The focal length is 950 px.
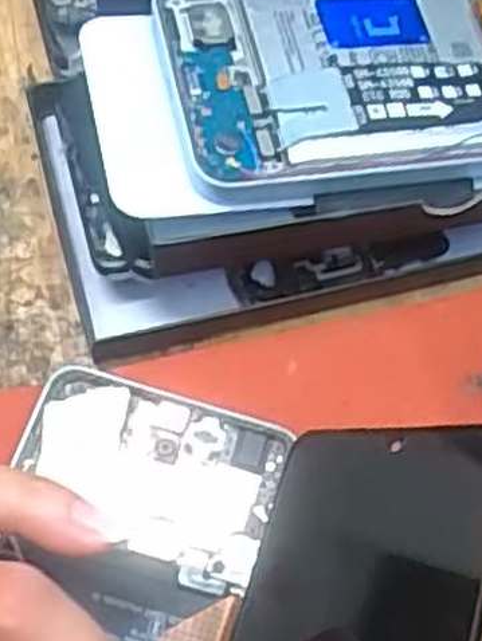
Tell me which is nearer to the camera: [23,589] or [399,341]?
[23,589]

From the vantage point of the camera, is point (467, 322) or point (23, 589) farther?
point (467, 322)

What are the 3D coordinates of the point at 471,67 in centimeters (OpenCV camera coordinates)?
(6.9, -7.5, 28.2)

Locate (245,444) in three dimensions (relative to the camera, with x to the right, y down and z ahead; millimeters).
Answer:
(1, 35, 264)

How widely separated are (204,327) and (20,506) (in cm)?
8.9

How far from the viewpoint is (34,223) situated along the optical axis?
0.308 metres

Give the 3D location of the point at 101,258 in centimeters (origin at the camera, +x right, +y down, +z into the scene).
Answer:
(-4.1, -1.8, 28.3)

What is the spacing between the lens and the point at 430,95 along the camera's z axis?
275mm

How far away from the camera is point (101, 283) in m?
0.288

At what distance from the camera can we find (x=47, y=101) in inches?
12.45

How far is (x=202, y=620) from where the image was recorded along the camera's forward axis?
24.3 cm

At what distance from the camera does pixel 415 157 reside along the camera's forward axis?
26.8 centimetres

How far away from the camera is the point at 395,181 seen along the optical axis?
0.871ft

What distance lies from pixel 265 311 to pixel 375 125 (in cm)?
6.3

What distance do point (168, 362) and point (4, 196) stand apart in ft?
0.264

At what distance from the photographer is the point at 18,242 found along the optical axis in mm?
305

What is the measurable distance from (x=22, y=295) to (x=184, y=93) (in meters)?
0.080

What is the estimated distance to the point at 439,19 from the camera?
289mm

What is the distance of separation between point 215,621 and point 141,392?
66 mm

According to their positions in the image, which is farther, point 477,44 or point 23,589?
point 477,44

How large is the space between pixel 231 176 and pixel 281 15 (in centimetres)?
5.9
